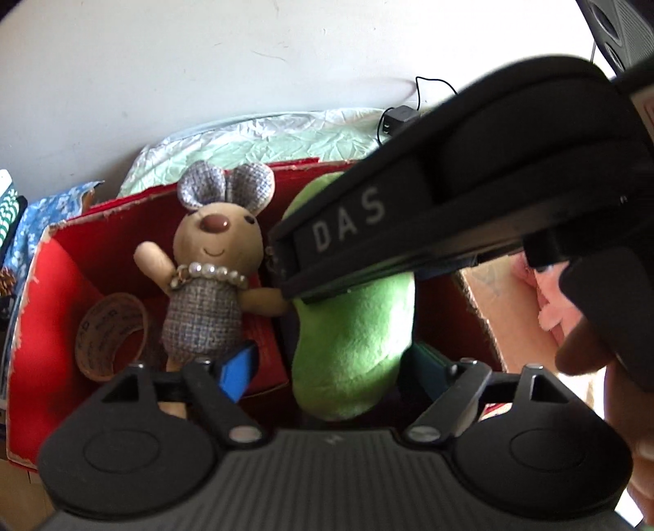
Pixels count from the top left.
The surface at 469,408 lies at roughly 72 millimetres from the camera.
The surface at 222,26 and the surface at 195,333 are 471 millimetres apart.
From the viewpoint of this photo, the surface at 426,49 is 428 millimetres away.
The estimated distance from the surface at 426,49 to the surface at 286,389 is 573 millimetres.
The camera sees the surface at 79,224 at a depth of 173 millimetres.
